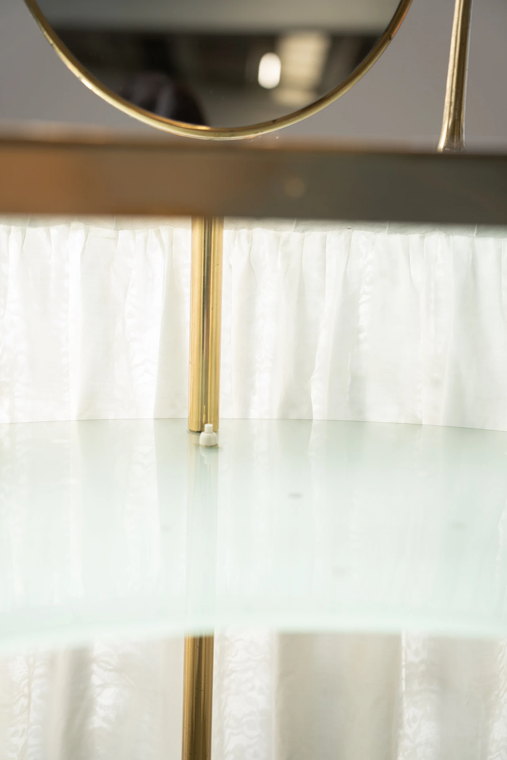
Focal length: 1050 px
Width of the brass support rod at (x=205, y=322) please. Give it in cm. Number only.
2.6

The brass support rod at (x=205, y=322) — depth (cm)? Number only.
88.8

